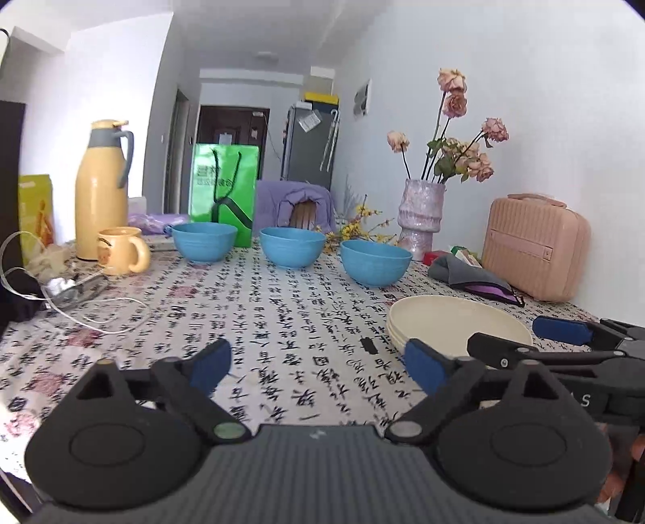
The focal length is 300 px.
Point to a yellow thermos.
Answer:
[103, 190]

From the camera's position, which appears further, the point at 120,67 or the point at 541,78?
the point at 120,67

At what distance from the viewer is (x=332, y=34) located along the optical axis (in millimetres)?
2440

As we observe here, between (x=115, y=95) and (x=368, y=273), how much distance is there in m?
3.11

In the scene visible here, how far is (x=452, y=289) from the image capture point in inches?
24.54

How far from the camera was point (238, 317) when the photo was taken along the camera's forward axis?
0.39m

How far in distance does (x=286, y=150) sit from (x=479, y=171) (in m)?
2.79

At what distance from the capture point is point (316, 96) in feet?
10.28

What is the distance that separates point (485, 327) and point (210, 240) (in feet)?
1.66

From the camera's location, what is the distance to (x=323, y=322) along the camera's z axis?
411 mm

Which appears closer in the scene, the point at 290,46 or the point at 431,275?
the point at 431,275

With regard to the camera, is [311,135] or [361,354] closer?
[361,354]

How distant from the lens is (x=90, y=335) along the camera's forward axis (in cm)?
27.3

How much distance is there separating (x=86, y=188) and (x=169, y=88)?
10.110 ft

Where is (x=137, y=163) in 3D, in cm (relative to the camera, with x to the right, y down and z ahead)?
(-173.3, -100.3, 237.9)

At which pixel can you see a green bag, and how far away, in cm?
(224,194), 73.4 cm

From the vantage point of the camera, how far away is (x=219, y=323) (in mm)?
367

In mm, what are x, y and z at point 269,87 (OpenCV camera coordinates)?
(-825, -2986, 4296)

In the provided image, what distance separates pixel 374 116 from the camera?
2.11 m
